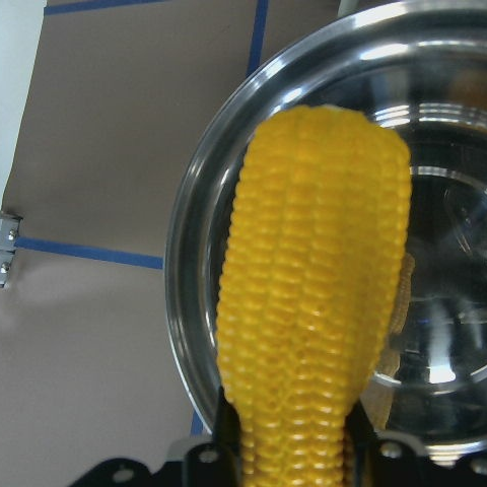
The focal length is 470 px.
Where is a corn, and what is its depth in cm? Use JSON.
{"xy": [314, 254], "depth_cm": 13.0}
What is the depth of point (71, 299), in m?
0.410
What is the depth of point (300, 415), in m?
0.129
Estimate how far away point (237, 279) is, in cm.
13.9
